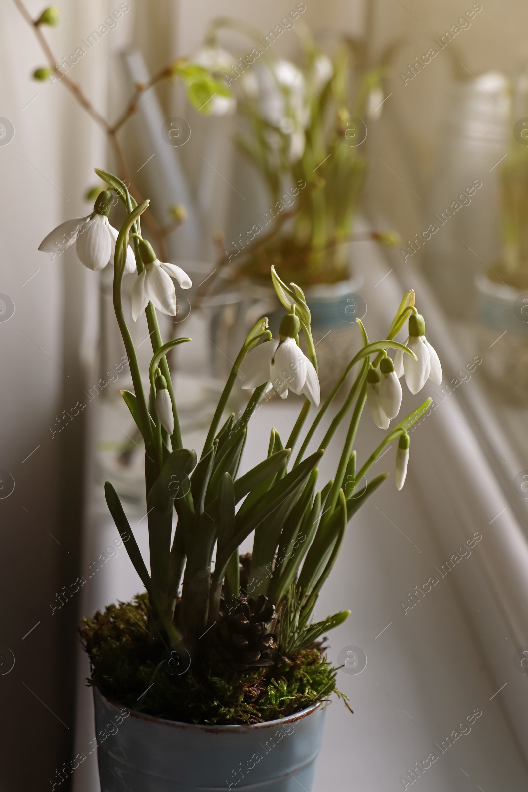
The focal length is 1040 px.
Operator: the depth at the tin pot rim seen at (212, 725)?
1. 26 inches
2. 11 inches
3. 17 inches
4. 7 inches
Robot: 3
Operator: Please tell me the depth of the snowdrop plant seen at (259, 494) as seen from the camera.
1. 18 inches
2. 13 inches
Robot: 1
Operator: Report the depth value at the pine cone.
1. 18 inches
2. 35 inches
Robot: 1
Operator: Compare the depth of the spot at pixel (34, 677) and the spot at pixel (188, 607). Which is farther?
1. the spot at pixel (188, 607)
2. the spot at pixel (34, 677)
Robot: 2
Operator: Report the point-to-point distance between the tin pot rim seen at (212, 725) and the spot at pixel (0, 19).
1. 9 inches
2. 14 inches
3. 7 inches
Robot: 2
